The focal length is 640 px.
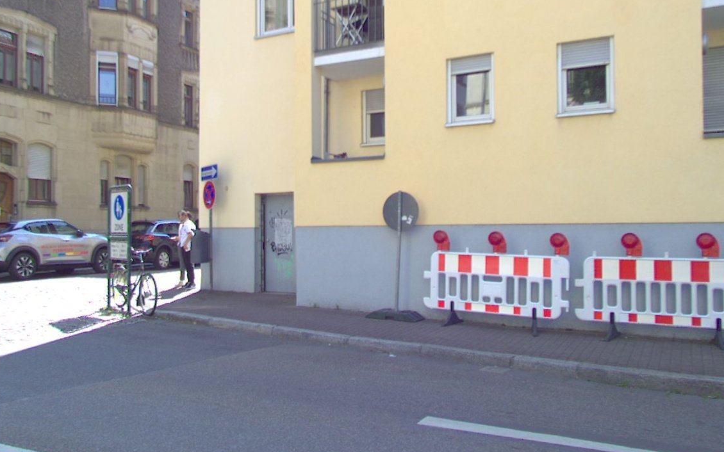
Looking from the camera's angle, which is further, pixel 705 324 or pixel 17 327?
pixel 17 327

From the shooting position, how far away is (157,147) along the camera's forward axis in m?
25.1

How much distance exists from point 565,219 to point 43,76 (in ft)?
59.4

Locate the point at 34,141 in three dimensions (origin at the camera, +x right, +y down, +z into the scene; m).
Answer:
(-10.47, -2.65, 19.79)

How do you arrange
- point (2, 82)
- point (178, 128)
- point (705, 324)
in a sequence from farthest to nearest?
point (178, 128) > point (2, 82) > point (705, 324)

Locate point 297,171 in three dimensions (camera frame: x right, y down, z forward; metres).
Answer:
(-1.27, -1.03, 12.45)

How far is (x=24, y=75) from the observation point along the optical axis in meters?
19.5

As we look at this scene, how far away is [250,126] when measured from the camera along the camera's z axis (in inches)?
510

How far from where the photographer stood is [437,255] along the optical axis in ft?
32.1

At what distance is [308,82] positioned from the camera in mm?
10870

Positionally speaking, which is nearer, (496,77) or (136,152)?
(496,77)

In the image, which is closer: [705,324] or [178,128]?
[705,324]

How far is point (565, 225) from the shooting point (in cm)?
902

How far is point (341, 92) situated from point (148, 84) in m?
14.4

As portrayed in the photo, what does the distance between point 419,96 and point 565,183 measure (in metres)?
2.53

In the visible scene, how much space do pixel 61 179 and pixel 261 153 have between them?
1132cm

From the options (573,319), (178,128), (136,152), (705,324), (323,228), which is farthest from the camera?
(178,128)

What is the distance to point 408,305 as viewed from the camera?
1007 cm

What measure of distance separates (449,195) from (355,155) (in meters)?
2.73

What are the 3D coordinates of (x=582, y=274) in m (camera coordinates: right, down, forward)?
(2.99, 0.64, 8.91)

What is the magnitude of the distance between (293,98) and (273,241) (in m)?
2.85

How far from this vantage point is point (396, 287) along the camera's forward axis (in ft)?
33.3

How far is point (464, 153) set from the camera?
964 centimetres
